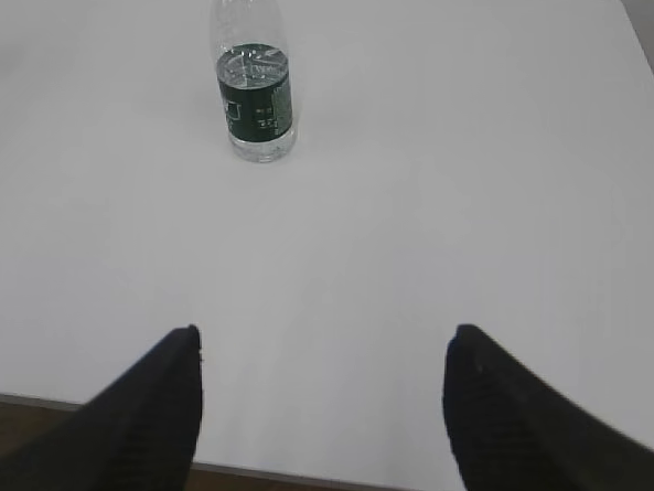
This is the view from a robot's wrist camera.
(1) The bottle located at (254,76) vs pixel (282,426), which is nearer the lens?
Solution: Pixel (282,426).
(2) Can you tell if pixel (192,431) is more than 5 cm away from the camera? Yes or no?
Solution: Yes.
